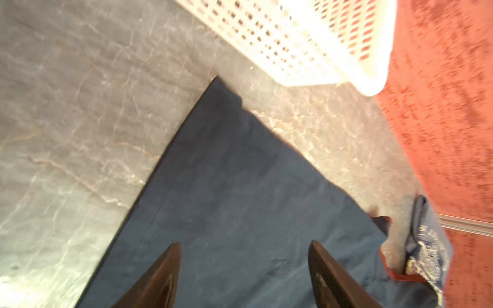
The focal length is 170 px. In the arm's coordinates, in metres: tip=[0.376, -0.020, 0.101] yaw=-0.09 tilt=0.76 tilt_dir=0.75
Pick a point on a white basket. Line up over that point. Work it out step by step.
White basket: at (315, 40)
Spot straight below the gripper: (193, 214)
Offset right in the picture ~ 0.051 m
Offset up in the picture ~ 0.125 m
Picture right, in the arm's axes = (cos(yaw), sin(yaw)) = (cos(-0.09), sin(-0.09)) = (0.996, -0.090)
Picture up, in the arm's axes = (-sin(yaw), cos(yaw)) = (0.090, 0.996)
Move = offset right * picture right + offset up * picture up = 0.051 * (0.996, -0.090) + 0.125 * (0.090, 0.996) = (0.062, 0.120) m
Target = tip + move = (0.376, -0.020) + (0.062, 0.120) = (0.438, 0.100) m
Length of the move = sqrt(0.062**2 + 0.120**2) = 0.135 m
Lined up before the move (within 0.02 m)? 0.135 >= 0.02, so no
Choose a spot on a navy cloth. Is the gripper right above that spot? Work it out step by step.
Navy cloth: at (235, 197)
Spot straight below the gripper: (193, 214)
Offset right in the picture ~ 0.047 m
Offset up in the picture ~ 0.011 m
Picture right, in the arm's axes = (cos(yaw), sin(yaw)) = (cos(-0.09), sin(-0.09)) = (0.996, -0.090)
Picture up, in the arm's axes = (-sin(yaw), cos(yaw)) = (0.090, 0.996)
Move = offset right * picture right + offset up * picture up = 0.047 * (0.996, -0.090) + 0.011 * (0.090, 0.996) = (0.048, 0.007) m
Target = tip + move = (0.376, -0.020) + (0.048, 0.007) = (0.424, -0.013) m
Length of the move = sqrt(0.048**2 + 0.007**2) = 0.049 m
Lined up (within 0.02 m)? 0.049 >= 0.02, so no
